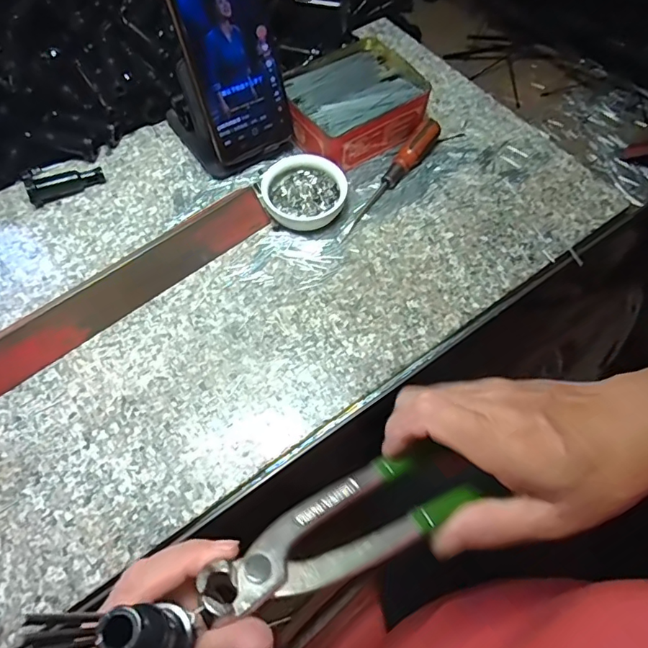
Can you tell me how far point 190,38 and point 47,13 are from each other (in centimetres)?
18.7

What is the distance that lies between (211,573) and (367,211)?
1.097 ft

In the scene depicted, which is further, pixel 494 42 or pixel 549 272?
pixel 494 42

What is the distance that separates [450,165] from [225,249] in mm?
231

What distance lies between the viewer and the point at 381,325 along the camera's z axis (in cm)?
40.7

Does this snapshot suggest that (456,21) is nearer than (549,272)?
No

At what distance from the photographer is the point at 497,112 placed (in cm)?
52.6

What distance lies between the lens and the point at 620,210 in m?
0.471

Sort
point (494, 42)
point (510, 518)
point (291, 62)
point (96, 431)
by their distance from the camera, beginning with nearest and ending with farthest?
1. point (510, 518)
2. point (96, 431)
3. point (291, 62)
4. point (494, 42)

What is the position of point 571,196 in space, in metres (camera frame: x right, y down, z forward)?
(0.229, -0.118, 0.475)

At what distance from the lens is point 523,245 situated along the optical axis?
1.471ft

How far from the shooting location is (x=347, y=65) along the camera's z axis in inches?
19.74

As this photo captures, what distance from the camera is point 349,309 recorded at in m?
0.413

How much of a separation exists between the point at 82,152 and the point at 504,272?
1.326 feet

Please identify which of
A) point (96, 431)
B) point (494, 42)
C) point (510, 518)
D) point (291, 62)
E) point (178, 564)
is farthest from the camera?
point (494, 42)

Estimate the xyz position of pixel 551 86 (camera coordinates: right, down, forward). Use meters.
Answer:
(0.264, -0.278, 0.592)

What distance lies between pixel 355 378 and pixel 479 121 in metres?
0.316

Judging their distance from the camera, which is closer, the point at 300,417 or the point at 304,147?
the point at 300,417

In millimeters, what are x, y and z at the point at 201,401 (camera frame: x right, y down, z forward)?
(-90, 57, 373)

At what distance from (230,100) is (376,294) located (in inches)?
8.26

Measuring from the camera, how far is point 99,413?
366 millimetres

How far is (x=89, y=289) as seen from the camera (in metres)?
0.393

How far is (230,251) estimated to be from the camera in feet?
1.431
